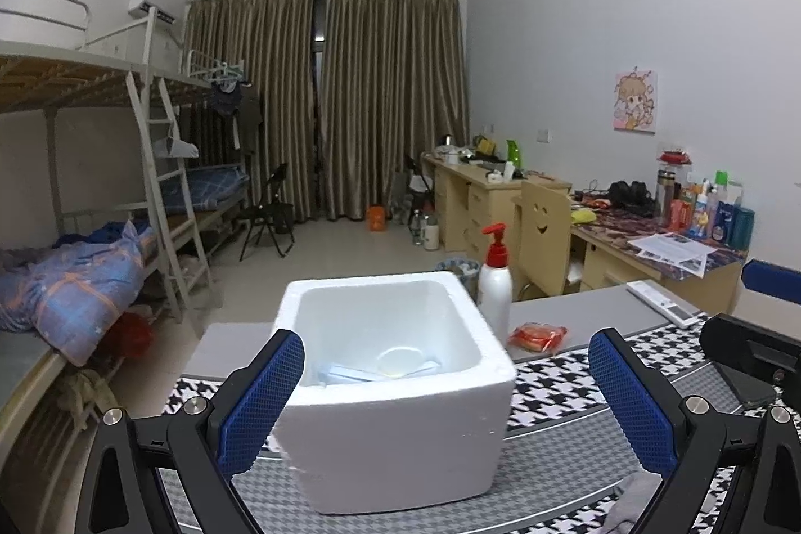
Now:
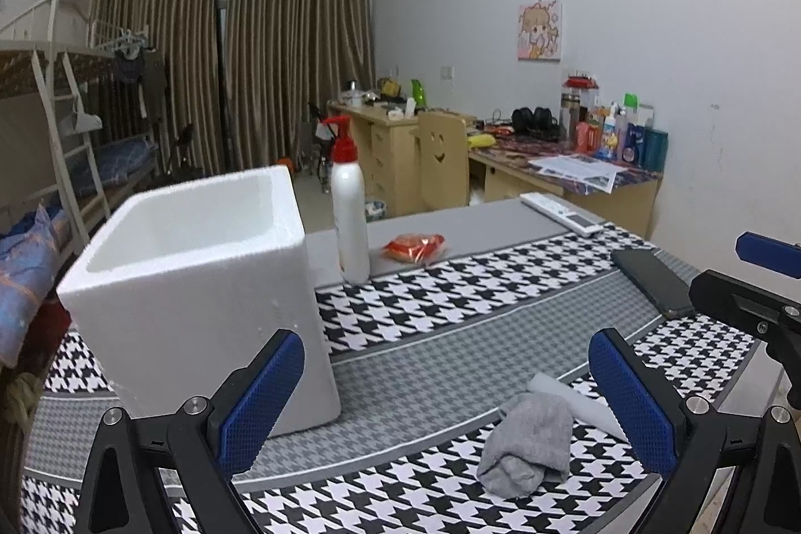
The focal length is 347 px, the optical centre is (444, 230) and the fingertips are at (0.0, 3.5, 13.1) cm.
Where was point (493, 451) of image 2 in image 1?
[615, 519]
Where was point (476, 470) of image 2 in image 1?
[597, 533]
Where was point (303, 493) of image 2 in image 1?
out of view
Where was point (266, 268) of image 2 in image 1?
[484, 396]
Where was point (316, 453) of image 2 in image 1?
[468, 520]
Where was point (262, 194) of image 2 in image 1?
[443, 306]
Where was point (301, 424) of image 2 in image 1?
[457, 497]
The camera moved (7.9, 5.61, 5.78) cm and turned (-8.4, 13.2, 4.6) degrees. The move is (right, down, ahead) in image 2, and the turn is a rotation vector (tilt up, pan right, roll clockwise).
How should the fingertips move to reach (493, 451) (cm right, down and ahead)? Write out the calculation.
Same point in image 1: (615, 519)
Lens distortion: too large to triangulate
Depth ≈ 19.1 cm
Right of the camera ≈ 3.2 cm
Down from the camera ≈ 14.3 cm
Offset = (right, down, depth) - fingertips = (3.2, 14.3, 19.1) - (0.0, 3.5, 13.1) = (3.2, 10.8, 6.0) cm
Between the fingers? no
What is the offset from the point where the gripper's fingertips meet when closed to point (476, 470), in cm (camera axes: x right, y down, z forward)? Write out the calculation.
Same point in image 1: (597, 533)
Lens distortion: too large to triangulate
Depth ≈ 18.8 cm
Right of the camera ≈ 2.1 cm
Down from the camera ≈ 15.8 cm
Offset = (right, down, depth) - fingertips = (2.1, 15.8, 18.8) - (0.0, 3.5, 13.1) = (2.1, 12.3, 5.7) cm
Between the fingers? no
